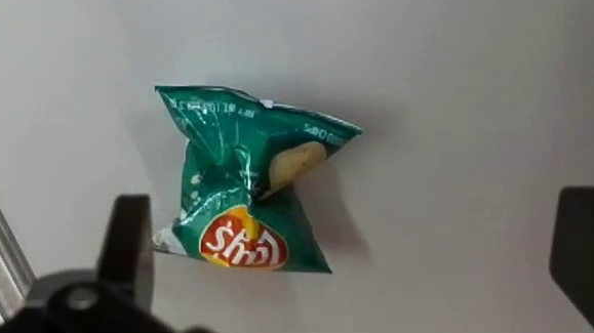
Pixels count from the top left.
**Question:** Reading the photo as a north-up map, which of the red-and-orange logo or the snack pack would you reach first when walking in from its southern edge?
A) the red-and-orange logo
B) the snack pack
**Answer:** A) the red-and-orange logo

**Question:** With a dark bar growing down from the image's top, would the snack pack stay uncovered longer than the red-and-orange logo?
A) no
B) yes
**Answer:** A) no

